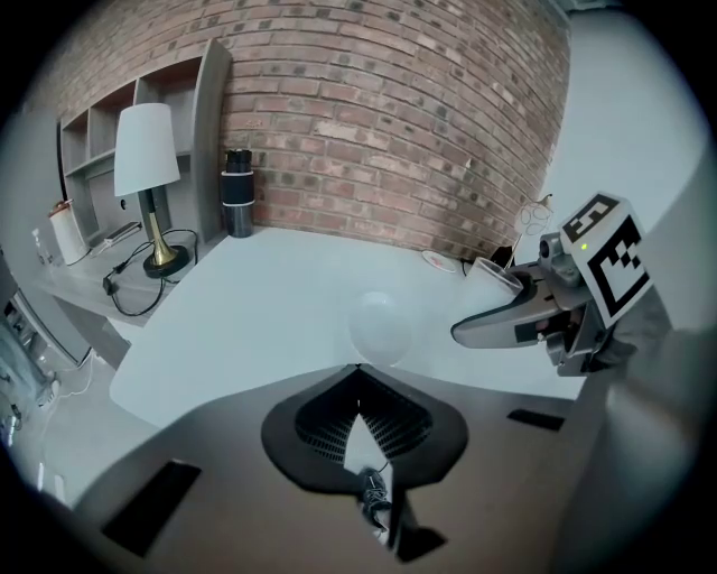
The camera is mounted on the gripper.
Q: Compare the depth of the dish near (379, 329) and the spot at pixel (305, 270). Which is farther?
A: The spot at pixel (305, 270).
Q: Give the pixel coordinates of the dark bottle.
A: (238, 192)
Q: Determine whether the spot at pixel (424, 198) is positioned at a distance of less than 10 inches from the camera. Reply YES or NO.
A: NO.
